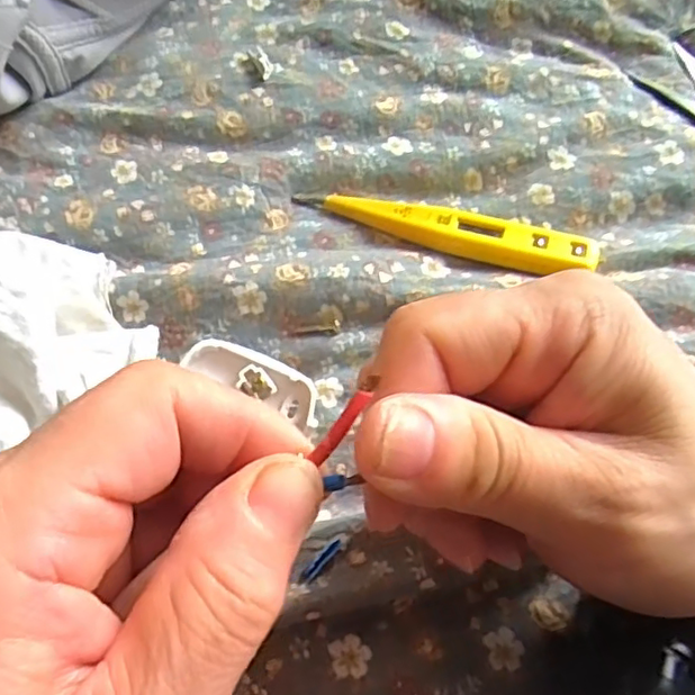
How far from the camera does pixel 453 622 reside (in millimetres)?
206

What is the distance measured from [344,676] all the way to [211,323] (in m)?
0.13

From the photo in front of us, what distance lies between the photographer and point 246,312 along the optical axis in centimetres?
25.8

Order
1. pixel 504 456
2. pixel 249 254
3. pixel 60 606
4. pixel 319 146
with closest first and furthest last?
pixel 60 606 < pixel 504 456 < pixel 249 254 < pixel 319 146

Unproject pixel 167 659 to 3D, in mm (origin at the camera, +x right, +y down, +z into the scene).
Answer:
(-29, 50, 107)

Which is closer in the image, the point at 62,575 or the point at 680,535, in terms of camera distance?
the point at 62,575

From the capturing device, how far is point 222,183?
28.2 cm

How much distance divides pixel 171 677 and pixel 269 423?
0.05m

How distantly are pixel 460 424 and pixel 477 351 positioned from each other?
0.057 feet

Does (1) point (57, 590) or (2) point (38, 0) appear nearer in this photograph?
(1) point (57, 590)

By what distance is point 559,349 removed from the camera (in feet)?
0.46

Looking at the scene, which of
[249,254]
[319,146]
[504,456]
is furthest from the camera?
[319,146]

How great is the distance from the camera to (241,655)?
113mm

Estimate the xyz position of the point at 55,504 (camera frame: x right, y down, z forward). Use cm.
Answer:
(-4.6, 2.5, 10.7)

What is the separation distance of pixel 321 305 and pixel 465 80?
134 millimetres

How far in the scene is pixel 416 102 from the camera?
0.990ft

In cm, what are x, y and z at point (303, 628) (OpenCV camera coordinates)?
(-1.4, 8.8, 20.8)

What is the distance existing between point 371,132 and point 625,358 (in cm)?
19.4

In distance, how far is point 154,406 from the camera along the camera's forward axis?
12.0 cm

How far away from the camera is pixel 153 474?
0.12 m

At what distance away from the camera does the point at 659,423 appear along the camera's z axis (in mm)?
136

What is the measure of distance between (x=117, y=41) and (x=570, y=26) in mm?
214

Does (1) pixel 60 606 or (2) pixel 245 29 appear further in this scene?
(2) pixel 245 29
